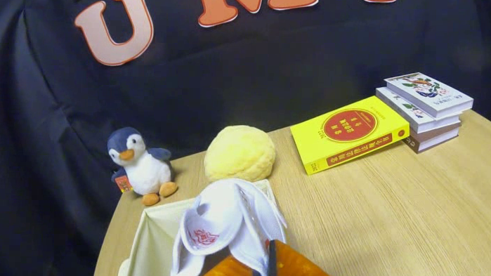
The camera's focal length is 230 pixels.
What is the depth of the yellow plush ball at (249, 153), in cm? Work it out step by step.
Physical size ≈ 15.2 cm
Edge pixels: (206, 153), (276, 153)
Apparent size = 276 − 206 = 70 px
Distance = focal length × physical size ÷ apparent size = 230 × 15.2 ÷ 70 = 49.9 cm
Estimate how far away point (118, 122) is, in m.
0.76
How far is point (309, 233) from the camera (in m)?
0.37
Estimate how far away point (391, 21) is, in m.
0.57
